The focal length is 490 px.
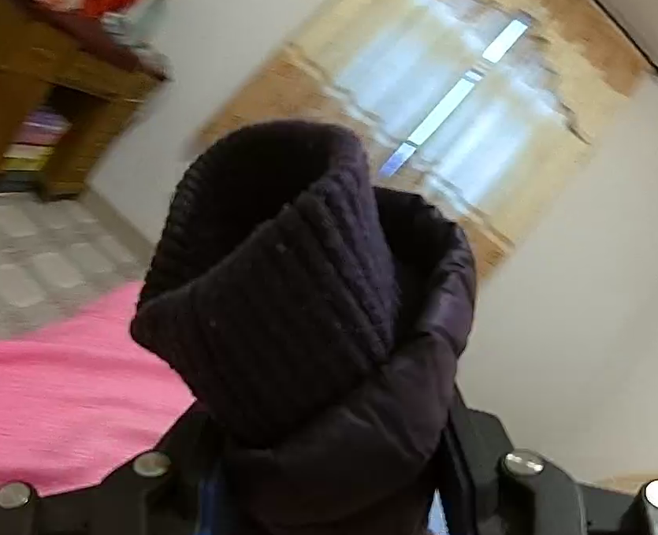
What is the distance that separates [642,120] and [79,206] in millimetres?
2718

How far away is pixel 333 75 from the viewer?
1.924 m

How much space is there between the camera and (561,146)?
2.003m

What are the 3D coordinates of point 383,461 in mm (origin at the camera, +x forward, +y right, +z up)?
(76, 9, -32)

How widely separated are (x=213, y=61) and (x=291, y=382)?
2.132 metres

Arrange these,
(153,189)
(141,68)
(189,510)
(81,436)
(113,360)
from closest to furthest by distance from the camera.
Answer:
(189,510) → (81,436) → (113,360) → (141,68) → (153,189)

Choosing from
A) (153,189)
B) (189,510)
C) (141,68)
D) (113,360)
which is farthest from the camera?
(153,189)

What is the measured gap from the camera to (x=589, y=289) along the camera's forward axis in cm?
207.6

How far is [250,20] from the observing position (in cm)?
191.0

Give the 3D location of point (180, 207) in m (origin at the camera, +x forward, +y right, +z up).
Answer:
(0.091, -0.029, 0.012)

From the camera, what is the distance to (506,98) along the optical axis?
1.973 metres

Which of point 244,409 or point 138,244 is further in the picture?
point 138,244

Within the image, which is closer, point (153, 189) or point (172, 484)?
point (172, 484)

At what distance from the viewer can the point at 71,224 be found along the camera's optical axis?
1.774m

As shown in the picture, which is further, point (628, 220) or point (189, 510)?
point (628, 220)

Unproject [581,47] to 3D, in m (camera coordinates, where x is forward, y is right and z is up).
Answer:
(1.928, 1.220, 1.056)

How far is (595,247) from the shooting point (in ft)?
6.736

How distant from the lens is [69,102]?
1.624 meters

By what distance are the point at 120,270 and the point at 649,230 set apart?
2457 millimetres

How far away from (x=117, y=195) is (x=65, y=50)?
88.4 cm

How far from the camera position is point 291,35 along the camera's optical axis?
6.320 feet

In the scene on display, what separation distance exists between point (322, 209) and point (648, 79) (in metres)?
2.646

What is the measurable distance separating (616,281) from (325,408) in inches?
95.91
